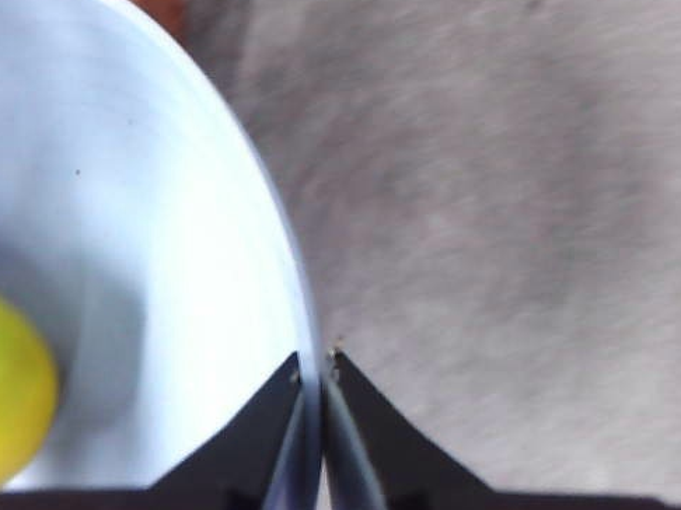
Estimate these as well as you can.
**Question:** Tell me how much more distant the spot at (x=362, y=308) is than the spot at (x=156, y=356).
**Answer:** 3.6 inches.

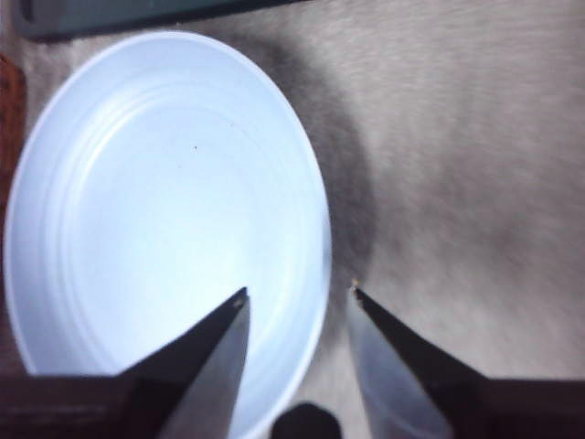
**Question:** Tell me how much more distant the spot at (x=199, y=102) is than the spot at (x=340, y=286).
**Answer:** 1.1 inches.

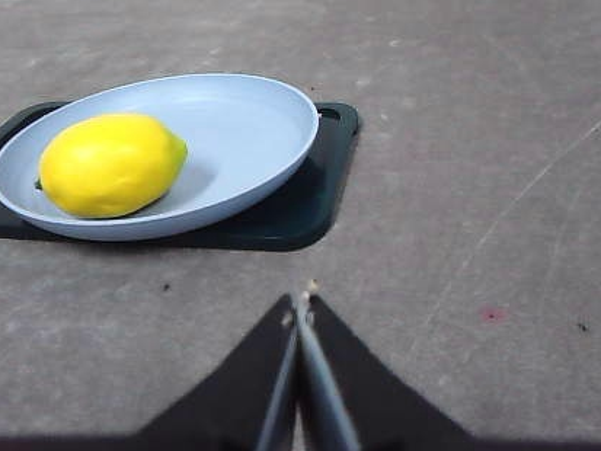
**Question:** Tell me how much more distant the spot at (x=441, y=323) is than the spot at (x=430, y=418).
**Answer:** 8.4 inches.

